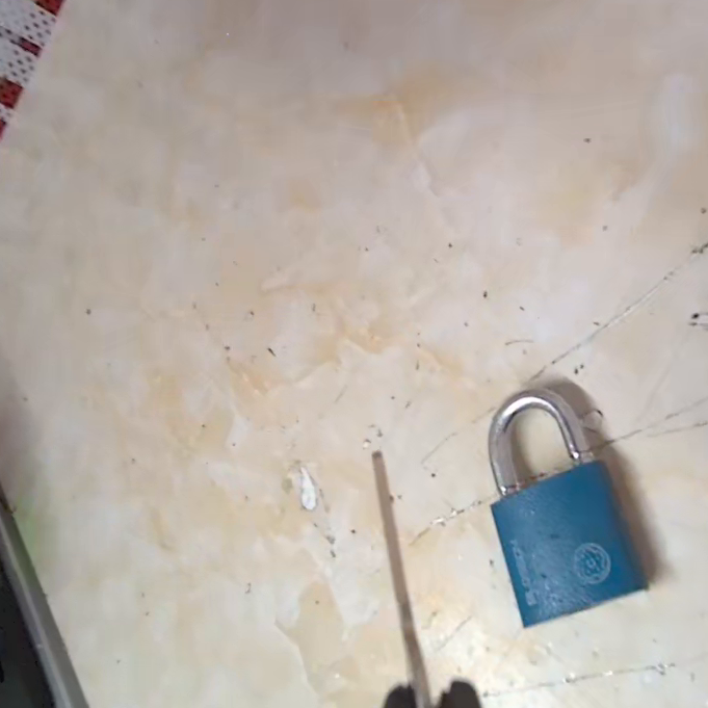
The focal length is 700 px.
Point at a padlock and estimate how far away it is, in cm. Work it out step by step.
Location: (567, 551)
Opposite edges: (515, 395), (586, 607)
Size in the image = sqrt((586 - 515)**2 + (607 - 395)**2) = 224 px
Physical size ~ 6.2 cm
Distance = focal length * physical size / size in the image = 700 * 6.2 / 224 = 19.4 cm
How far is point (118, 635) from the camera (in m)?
0.326
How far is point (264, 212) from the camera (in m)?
0.325
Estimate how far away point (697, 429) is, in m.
0.195
